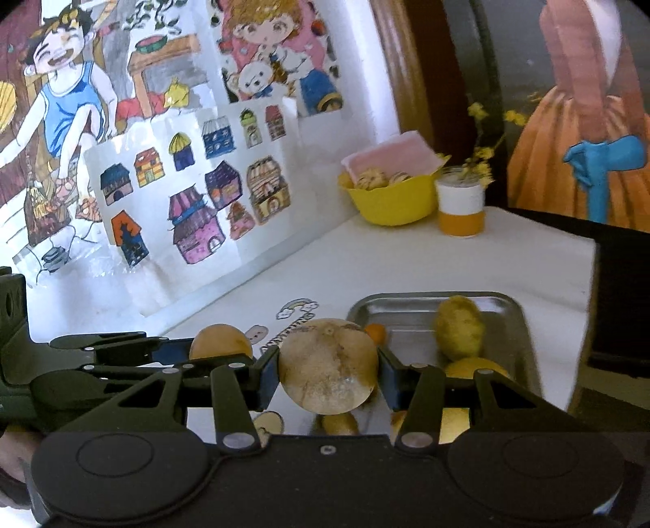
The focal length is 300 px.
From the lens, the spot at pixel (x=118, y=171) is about 316 millimetres away.
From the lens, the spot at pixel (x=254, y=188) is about 467 millimetres away.
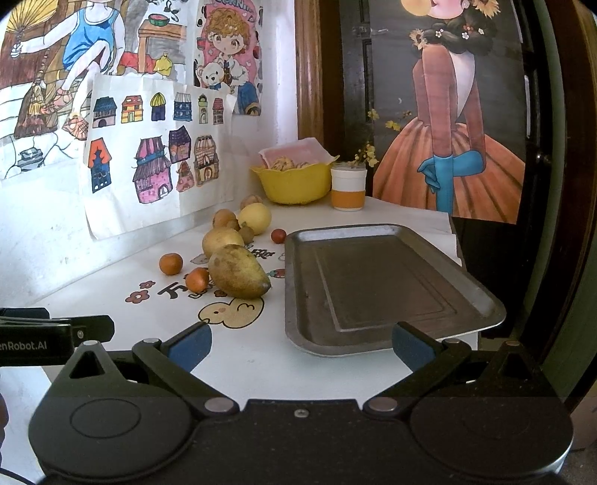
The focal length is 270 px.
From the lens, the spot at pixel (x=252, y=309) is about 274 millimetres away.
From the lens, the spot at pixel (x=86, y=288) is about 296 millimetres away.
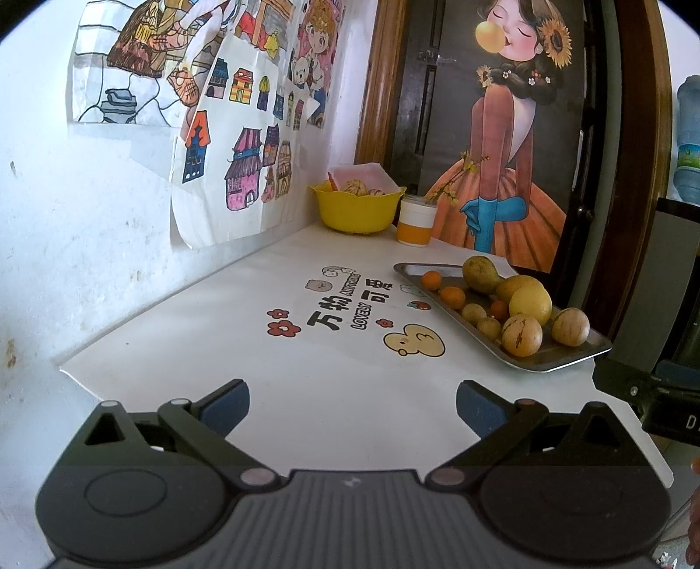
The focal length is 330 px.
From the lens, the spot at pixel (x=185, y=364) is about 213 millimetres away.
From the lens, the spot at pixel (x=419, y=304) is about 395 millimetres away.
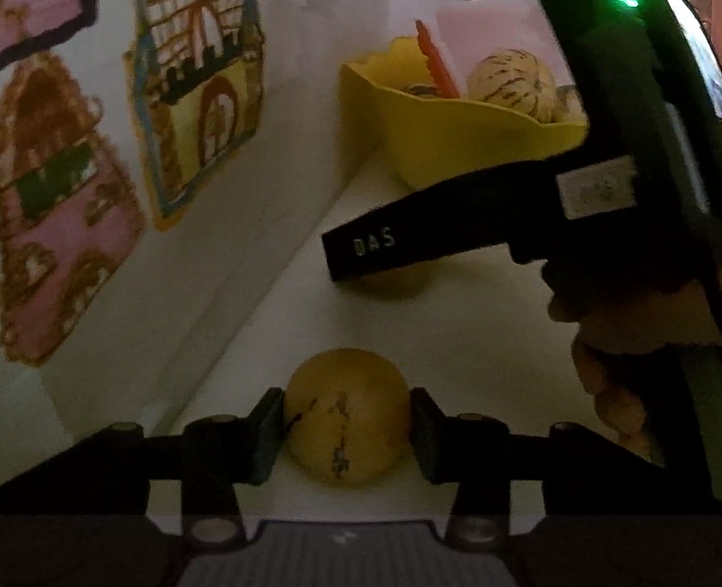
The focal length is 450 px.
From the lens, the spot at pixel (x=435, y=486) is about 149 millimetres away.
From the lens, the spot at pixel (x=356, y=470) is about 130 millimetres away.
